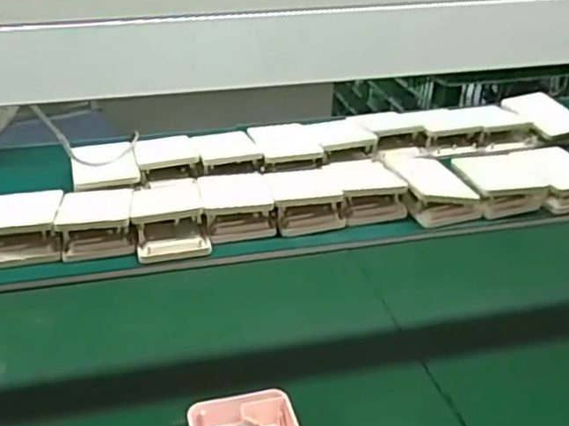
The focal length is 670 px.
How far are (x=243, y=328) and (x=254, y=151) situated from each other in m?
0.36

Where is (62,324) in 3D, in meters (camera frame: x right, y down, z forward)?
(-0.268, 0.135, 0.790)

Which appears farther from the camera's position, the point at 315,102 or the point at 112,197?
the point at 315,102

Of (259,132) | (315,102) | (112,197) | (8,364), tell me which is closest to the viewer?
(8,364)

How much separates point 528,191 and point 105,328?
0.67 meters

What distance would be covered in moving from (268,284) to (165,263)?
141 millimetres

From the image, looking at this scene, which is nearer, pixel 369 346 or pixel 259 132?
pixel 369 346

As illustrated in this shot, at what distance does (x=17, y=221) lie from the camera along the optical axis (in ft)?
2.90

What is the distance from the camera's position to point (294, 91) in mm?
2063

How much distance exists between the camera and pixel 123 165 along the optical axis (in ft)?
3.37

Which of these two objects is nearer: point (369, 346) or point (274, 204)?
point (369, 346)

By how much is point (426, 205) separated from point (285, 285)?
25.8 centimetres

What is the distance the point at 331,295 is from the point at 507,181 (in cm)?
37.1

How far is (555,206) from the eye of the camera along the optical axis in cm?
105.2

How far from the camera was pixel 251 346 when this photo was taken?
0.86 meters

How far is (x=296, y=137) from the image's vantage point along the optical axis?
1.16 meters

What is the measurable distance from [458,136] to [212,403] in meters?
0.77

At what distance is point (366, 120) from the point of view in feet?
3.99

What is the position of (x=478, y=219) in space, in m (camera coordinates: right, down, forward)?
(0.289, 0.009, 1.015)

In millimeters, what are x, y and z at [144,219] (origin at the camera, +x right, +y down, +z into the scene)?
(-194, 9, 916)

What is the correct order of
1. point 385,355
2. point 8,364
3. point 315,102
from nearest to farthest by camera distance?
point 8,364
point 385,355
point 315,102

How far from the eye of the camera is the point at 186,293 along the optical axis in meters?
0.87

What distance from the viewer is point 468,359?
82.1 cm
